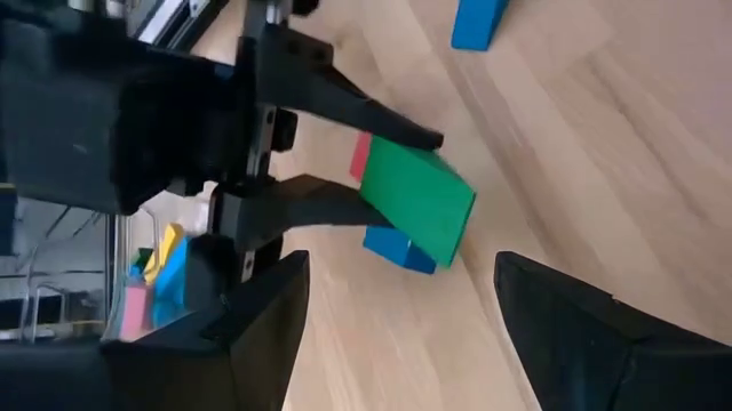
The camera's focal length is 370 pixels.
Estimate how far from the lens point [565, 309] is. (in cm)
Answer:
Approximately 7.4 centimetres.
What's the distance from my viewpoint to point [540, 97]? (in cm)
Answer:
Approximately 22.9 centimetres.
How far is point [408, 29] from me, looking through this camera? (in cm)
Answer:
Approximately 30.3 centimetres.
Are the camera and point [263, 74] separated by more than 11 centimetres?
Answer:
Yes.
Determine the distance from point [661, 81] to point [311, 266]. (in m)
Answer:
Approximately 0.267 metres.
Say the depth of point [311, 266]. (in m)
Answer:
Approximately 0.320 metres.
